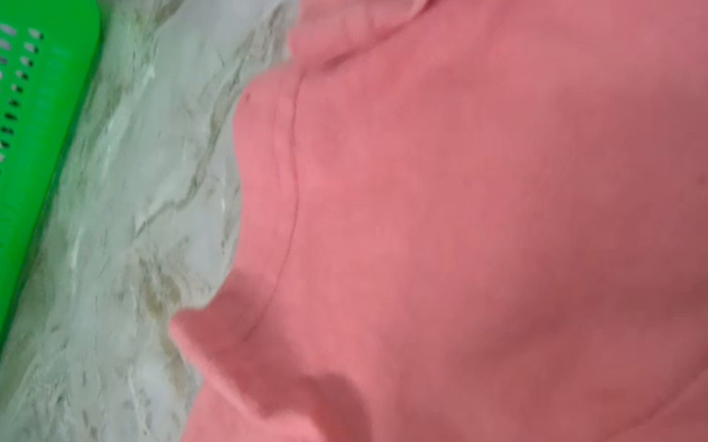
Q: How far back from the lens is the point at x=650, y=308? No need to be exact. Don't use digits.
A: nine centimetres
Q: Depth comparison between the point at x=139, y=251 and the point at x=54, y=308: which is farther?
A: the point at x=54, y=308
Q: Give an estimate of the distance between the point at x=650, y=308 and the point at x=614, y=278. No need to be exact. Don't use digits.
A: one centimetre
Q: How far would I have to move to get from the point at x=144, y=431 to the point at x=139, y=251 in a straight line? No need to be exact. Don't use digits.
A: eight centimetres
Q: Camera distance of the point at x=614, y=278? No need to be exact. Don't use digits.
A: ten centimetres
